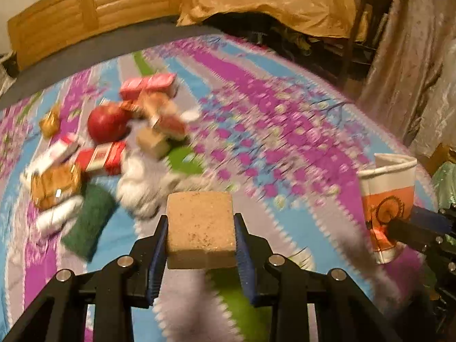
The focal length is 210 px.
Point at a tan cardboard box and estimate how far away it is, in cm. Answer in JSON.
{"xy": [201, 228], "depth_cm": 10.8}
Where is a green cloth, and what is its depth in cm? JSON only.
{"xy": [91, 222], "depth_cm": 22.4}
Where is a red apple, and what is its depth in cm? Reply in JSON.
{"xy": [108, 123], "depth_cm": 32.7}
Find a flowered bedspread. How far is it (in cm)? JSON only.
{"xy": [268, 136], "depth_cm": 32.3}
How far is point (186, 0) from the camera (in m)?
1.14
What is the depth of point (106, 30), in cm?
127.4
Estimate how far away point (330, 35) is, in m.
0.98
